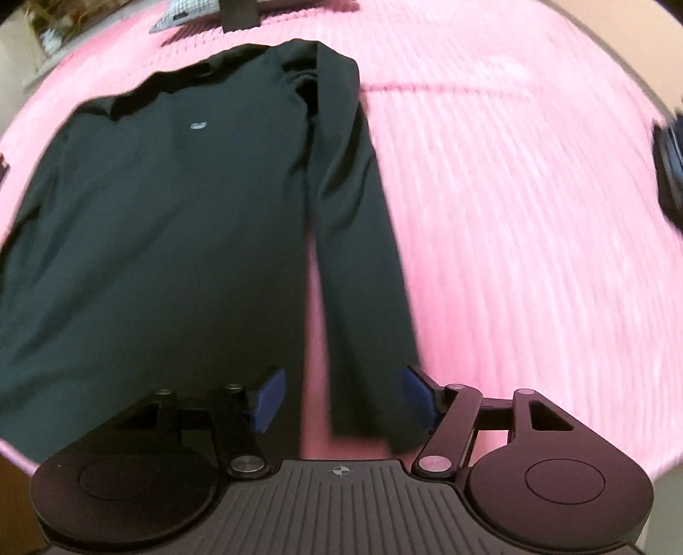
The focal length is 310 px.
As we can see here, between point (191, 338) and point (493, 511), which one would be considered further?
point (191, 338)

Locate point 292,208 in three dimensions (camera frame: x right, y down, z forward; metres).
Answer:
(-0.029, -0.059, 0.209)

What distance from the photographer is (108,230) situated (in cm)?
20.2

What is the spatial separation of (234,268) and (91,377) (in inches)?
5.00

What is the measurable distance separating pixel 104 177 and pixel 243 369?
0.23 metres

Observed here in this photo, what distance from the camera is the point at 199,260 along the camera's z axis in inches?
7.60

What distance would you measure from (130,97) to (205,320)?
13.21 inches

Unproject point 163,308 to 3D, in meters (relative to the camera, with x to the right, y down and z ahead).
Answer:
(-0.105, 0.007, 0.176)

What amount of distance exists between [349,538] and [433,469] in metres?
0.02

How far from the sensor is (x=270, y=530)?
40 millimetres

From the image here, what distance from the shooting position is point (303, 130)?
0.794ft

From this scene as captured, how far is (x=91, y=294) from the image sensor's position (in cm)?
18.0

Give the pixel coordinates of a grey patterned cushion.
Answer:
(182, 13)

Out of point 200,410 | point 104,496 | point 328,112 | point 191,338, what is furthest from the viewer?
point 328,112

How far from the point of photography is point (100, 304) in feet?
0.58

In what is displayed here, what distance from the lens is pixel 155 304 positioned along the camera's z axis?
0.18 m

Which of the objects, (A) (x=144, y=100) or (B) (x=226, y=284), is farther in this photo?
(A) (x=144, y=100)

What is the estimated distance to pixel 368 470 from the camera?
0.06 metres
